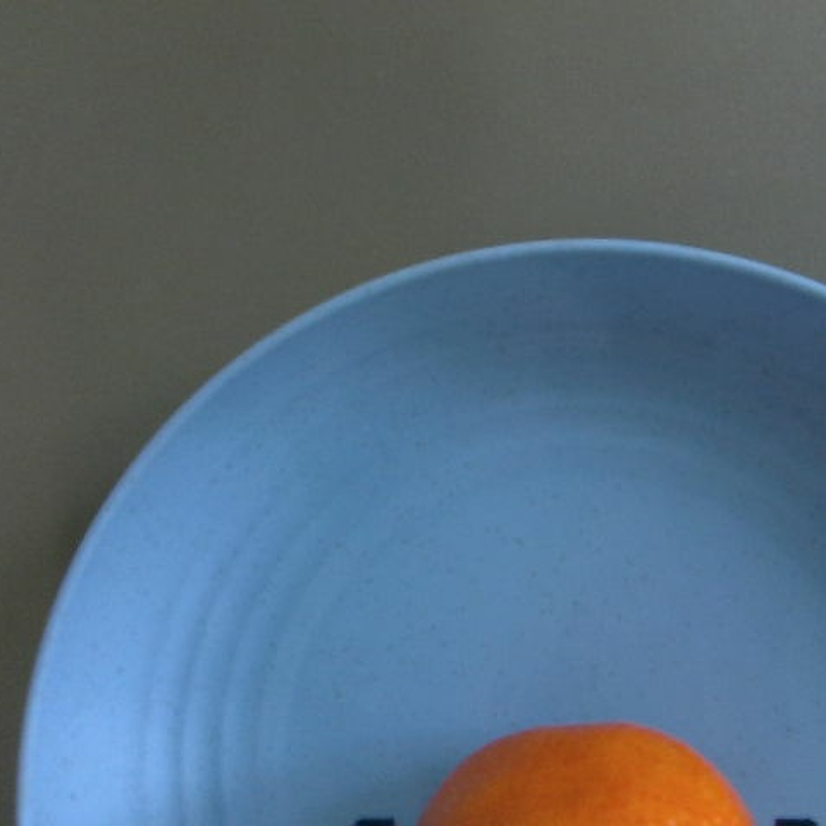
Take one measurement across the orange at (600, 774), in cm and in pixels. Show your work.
Actual size ~ 5.2 cm
Edge pixels: (449, 774), (721, 774)
Size in the image = 721 - 449 = 272 px
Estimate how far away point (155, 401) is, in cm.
19.2
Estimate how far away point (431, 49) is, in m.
0.187
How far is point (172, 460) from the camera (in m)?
0.163
